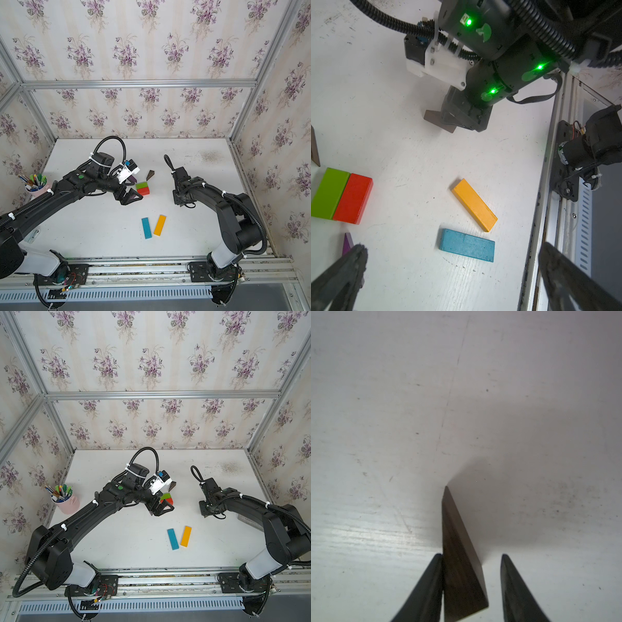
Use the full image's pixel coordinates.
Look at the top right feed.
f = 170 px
Input: What is the projected distance from the fingertips to the red block located at 354,199 along the approach direction? Roughly is fine.
Output: 0.12 m
Input: my fingertips and the green block located at 328,193, less than 0.09 m apart?
Output: no
Input: I need to line up with the red block located at 354,199. How far sideways? Roughly is fine.
Output: left 0.13 m
